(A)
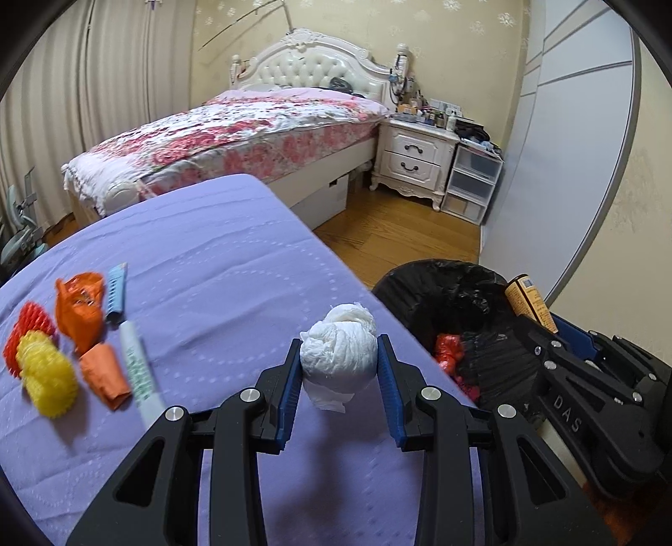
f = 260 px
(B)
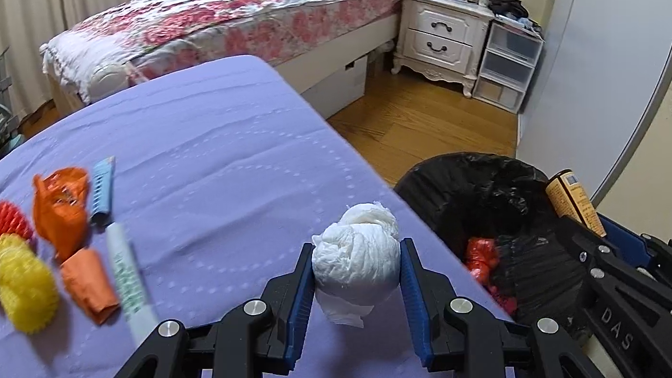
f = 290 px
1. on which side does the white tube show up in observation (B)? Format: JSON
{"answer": "left"}
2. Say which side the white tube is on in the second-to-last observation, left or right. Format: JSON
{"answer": "left"}
